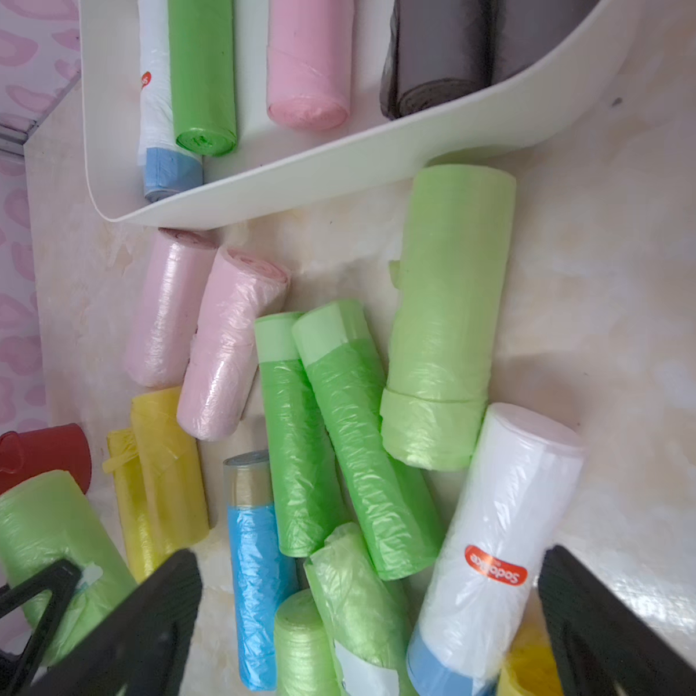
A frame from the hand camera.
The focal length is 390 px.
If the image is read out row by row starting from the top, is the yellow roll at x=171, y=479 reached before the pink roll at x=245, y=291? no
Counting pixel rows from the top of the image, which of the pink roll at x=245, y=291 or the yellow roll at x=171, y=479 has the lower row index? the pink roll
